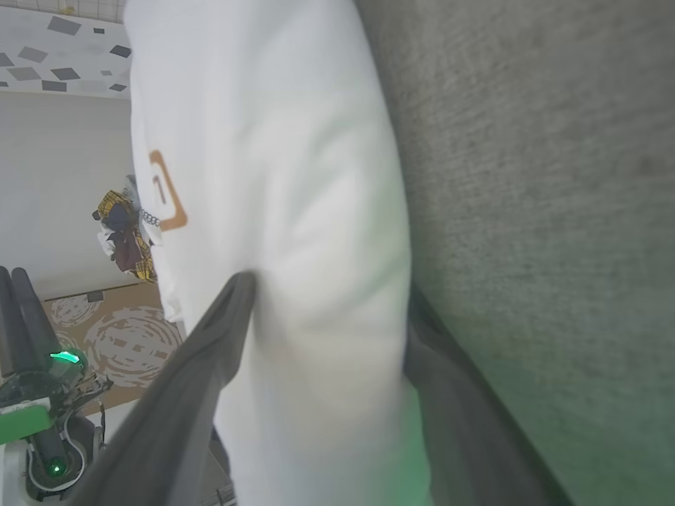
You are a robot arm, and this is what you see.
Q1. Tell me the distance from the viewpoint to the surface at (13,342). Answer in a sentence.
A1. Measured from the camera, the surface at (13,342) is 23.8 centimetres away.

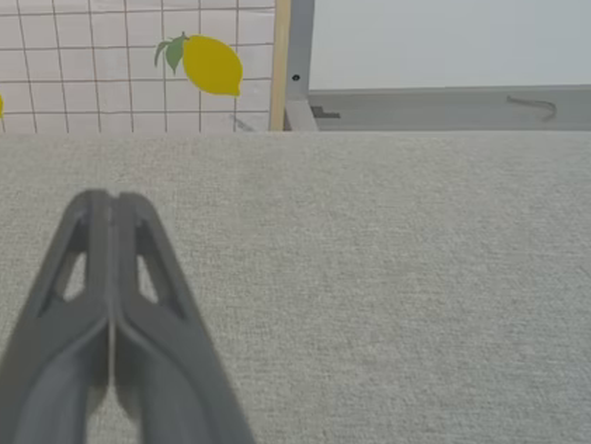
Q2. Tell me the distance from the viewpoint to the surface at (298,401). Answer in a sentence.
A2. Measured from the camera, the surface at (298,401) is 28.1 centimetres away.

